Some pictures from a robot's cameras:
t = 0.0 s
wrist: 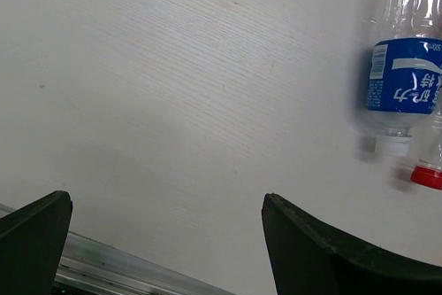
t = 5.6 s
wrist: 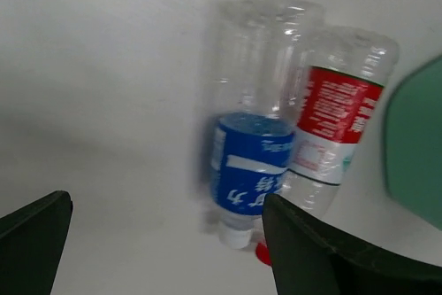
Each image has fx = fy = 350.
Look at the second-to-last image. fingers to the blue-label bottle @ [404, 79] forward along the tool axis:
7 inches
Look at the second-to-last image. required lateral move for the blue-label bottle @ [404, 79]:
right
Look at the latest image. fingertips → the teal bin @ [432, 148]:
12 inches
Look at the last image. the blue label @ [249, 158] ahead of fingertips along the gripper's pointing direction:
3 inches
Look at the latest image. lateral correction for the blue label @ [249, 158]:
right
